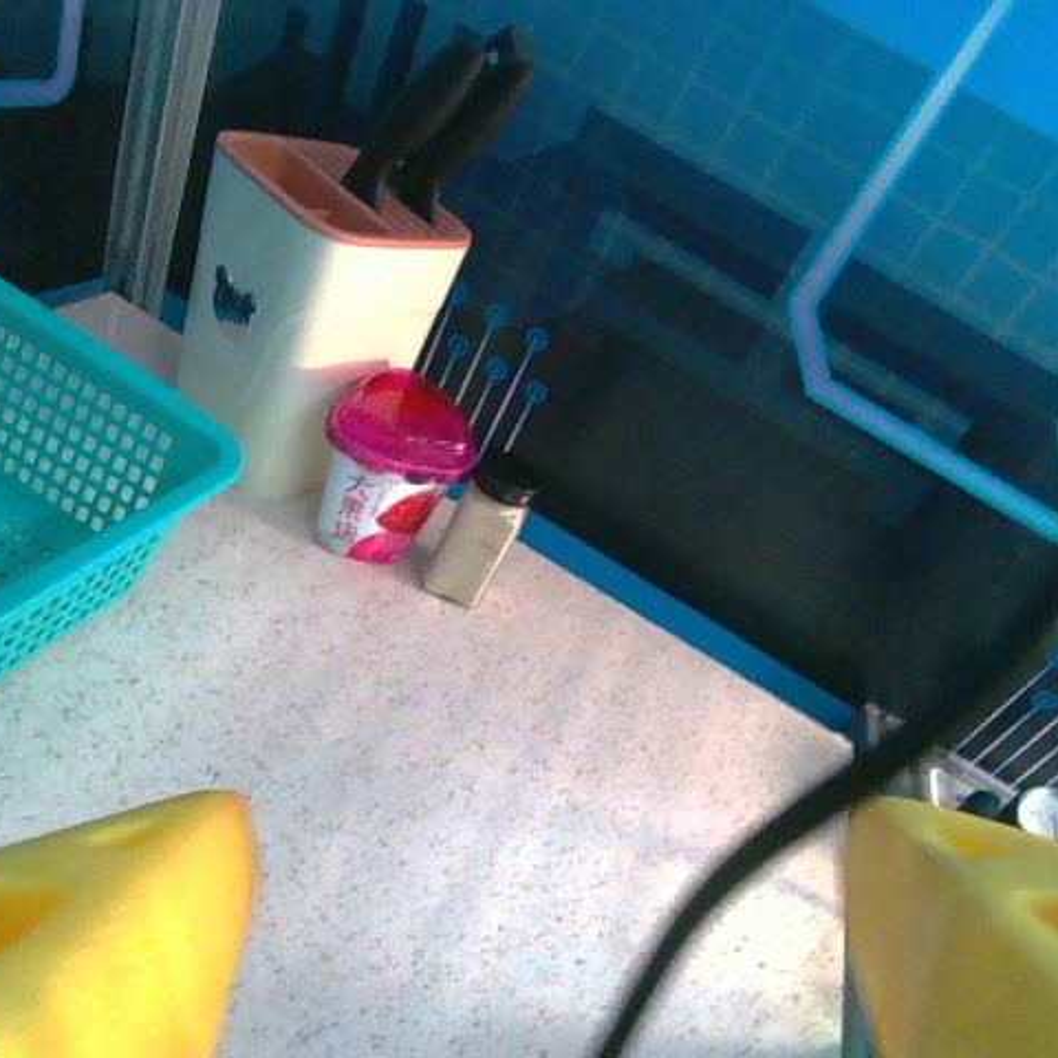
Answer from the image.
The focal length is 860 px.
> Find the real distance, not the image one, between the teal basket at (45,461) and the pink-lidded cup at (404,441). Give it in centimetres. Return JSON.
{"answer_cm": 20.4}
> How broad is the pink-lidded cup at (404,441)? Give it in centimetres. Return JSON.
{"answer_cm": 8.6}
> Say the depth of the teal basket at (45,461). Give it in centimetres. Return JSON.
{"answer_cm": 48.6}
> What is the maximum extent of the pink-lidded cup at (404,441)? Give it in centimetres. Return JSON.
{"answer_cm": 13.0}
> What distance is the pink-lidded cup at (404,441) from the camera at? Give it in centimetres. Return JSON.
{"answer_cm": 52.1}
